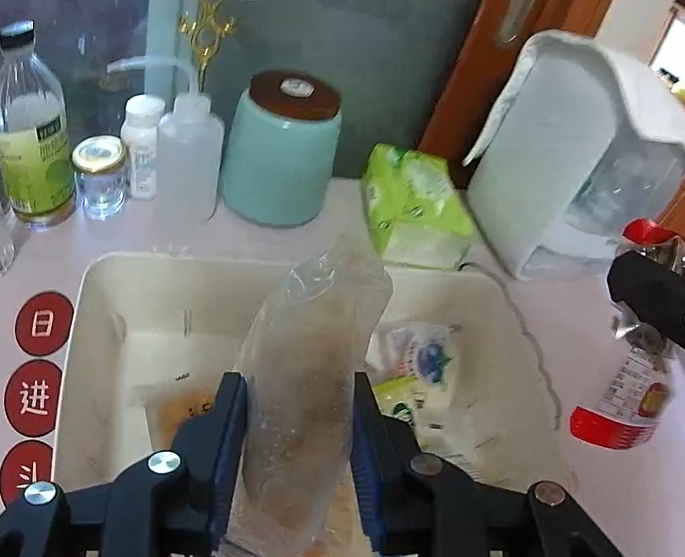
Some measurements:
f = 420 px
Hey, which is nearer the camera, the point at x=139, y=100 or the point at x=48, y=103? The point at x=48, y=103
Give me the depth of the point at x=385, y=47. Approximately 430 millimetres
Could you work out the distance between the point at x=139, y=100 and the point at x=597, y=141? Approximately 448 millimetres
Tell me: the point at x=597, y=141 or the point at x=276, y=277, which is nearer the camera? The point at x=276, y=277
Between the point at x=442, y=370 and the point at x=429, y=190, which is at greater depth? The point at x=429, y=190
